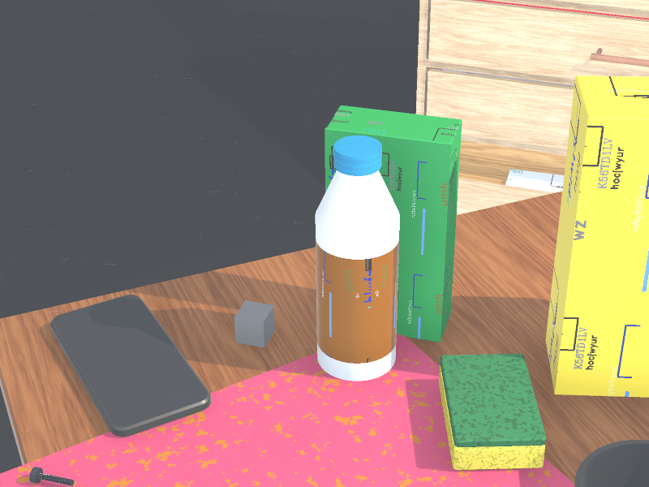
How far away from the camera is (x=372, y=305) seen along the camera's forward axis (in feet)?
2.482

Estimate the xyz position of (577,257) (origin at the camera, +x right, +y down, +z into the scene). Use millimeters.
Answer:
(156, 9, 717)

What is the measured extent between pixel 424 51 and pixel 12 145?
1.084m

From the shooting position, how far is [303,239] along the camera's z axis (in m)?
2.270

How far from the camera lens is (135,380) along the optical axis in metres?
0.777

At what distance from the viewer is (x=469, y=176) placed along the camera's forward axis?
2.172 m

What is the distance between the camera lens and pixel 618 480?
0.592 m

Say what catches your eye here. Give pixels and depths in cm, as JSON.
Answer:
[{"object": "block", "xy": [254, 324], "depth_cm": 81.4}, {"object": "bottle", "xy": [357, 265], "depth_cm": 73.8}]

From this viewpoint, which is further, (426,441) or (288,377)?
(288,377)

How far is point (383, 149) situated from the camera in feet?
2.487

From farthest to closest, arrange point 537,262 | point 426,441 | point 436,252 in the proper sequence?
point 537,262 → point 436,252 → point 426,441

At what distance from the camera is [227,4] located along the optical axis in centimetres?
337.2

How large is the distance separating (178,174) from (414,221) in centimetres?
176.2

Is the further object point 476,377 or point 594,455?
point 476,377

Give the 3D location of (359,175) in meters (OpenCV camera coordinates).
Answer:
(0.022, -0.042, 0.718)

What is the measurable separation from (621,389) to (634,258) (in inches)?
4.03

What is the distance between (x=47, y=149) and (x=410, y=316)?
192.5 cm

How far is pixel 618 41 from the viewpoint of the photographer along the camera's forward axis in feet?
6.085
